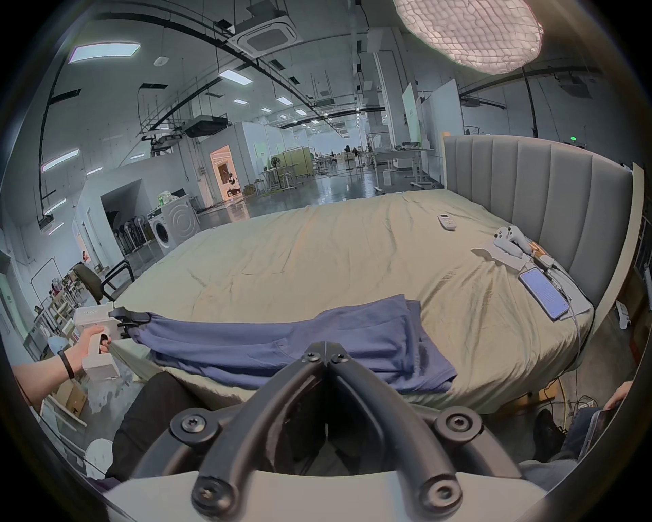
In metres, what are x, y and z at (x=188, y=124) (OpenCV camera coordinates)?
(-4.780, -4.722, 4.411)

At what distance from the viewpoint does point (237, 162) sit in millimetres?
6169

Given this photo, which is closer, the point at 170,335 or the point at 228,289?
the point at 170,335

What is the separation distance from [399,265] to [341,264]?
0.16 m

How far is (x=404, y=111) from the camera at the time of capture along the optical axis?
4240mm

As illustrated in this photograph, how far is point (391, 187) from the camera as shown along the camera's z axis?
3.44 meters

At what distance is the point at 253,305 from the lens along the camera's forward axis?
0.46 m

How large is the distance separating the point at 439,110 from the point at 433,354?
373.4cm

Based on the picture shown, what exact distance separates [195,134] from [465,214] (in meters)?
8.24

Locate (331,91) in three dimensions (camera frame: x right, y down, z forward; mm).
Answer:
(190, -6419, 5468)

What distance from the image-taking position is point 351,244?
2.090 feet

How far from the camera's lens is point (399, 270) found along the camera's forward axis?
46.7 cm

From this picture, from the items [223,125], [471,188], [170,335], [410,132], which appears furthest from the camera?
[223,125]

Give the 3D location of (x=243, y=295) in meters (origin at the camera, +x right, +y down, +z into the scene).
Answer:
(-0.231, 0.095, 0.500)

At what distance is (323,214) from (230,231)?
0.61 m

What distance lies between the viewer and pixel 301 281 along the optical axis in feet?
1.68

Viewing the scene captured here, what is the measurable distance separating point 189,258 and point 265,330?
847mm

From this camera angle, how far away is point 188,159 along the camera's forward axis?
558.7cm

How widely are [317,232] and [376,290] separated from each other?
432mm

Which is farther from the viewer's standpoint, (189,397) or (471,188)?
(471,188)

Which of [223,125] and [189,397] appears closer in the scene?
[189,397]

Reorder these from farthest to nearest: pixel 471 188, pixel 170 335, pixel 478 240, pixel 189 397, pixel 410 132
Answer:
pixel 410 132 → pixel 471 188 → pixel 478 240 → pixel 170 335 → pixel 189 397

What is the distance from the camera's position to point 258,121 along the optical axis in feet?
19.64
